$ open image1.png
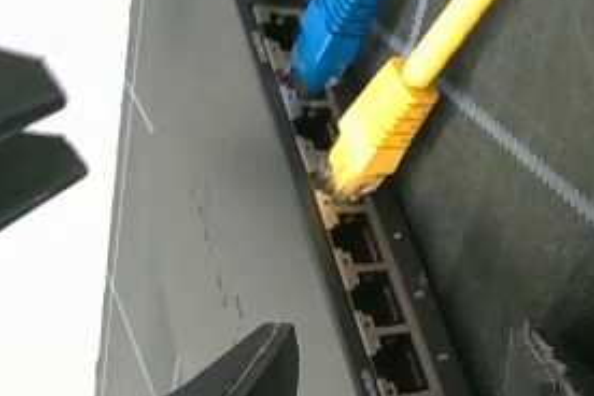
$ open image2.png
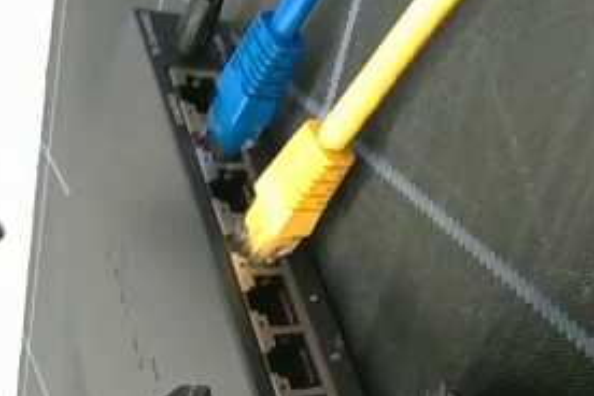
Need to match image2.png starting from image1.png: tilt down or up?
Up
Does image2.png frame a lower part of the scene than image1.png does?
No
